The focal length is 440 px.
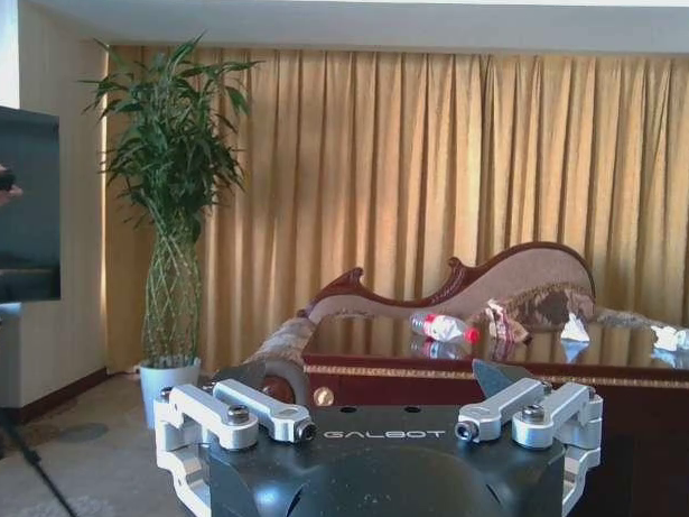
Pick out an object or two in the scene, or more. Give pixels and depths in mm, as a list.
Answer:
- bottle [441, 326]: 1080 mm

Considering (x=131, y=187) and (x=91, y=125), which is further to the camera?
(x=91, y=125)

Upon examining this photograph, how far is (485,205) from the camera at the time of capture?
10.121 feet

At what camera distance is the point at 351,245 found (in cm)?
311.5

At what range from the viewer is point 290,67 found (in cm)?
306.9

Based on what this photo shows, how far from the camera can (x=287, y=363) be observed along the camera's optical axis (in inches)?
64.47

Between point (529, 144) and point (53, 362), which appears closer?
point (53, 362)

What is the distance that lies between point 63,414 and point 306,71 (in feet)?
8.66

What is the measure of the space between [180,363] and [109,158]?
1.54 m

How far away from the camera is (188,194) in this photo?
2.39 meters

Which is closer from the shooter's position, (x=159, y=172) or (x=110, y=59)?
(x=159, y=172)

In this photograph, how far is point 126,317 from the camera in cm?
318.1

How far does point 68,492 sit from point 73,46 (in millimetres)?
2541

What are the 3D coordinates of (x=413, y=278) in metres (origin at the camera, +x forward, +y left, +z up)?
(3.100, -0.488, -0.143)

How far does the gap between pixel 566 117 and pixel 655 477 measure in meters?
2.44

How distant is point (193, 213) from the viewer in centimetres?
244.8

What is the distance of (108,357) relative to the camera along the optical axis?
3.17 m

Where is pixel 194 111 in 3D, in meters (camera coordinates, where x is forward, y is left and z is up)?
(2.518, 0.852, 0.833)
